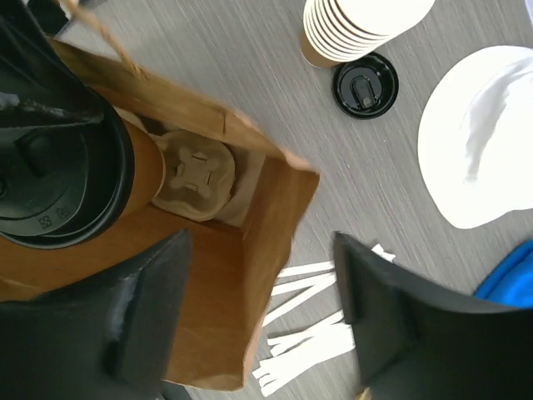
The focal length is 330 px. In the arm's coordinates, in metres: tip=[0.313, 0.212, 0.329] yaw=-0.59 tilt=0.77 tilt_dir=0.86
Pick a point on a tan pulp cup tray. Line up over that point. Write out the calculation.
Tan pulp cup tray: pixel (195, 192)
Going straight down, the gripper lands at: (238, 186)
Gap right in the image ≈ -0.058 m
Gap up in the image ≈ -0.006 m
Image right, in the arm's axes = (cos(yaw), sin(yaw)) = (cos(-0.59), sin(-0.59)) = (0.831, -0.556)
Image up, in the arm's axes = (-sin(yaw), cos(yaw)) = (0.556, 0.831)
Move = gap right × image right + gap up × image up = -0.058 × (0.831, -0.556) + (-0.006) × (0.556, 0.831) = (-0.052, 0.027) m
Target = tip + move = (0.313, 0.212) + (-0.052, 0.027) = (0.261, 0.239) m
Distance to move = √((-0.052)² + 0.027²) = 0.059 m
Lined up to begin with (within 0.02 m)? 0.059 ≥ 0.02, so no
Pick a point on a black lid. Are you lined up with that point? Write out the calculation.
Black lid: pixel (365, 82)
Going straight down, the gripper lands at: (238, 186)
Gap right in the image ≈ 0.174 m
Gap up in the image ≈ 0.145 m
Image right, in the arm's axes = (cos(yaw), sin(yaw)) = (cos(-0.59), sin(-0.59)) = (0.831, -0.556)
Image up, in the arm's axes = (-sin(yaw), cos(yaw)) = (0.556, 0.831)
Move = gap right × image right + gap up × image up = 0.174 × (0.831, -0.556) + 0.145 × (0.556, 0.831) = (0.225, 0.024) m
Target = tip + move = (0.313, 0.212) + (0.225, 0.024) = (0.538, 0.236) m
Distance to move = √(0.225² + 0.024²) = 0.226 m
Lined up (within 0.02 m)? 0.226 ≥ 0.02, so no
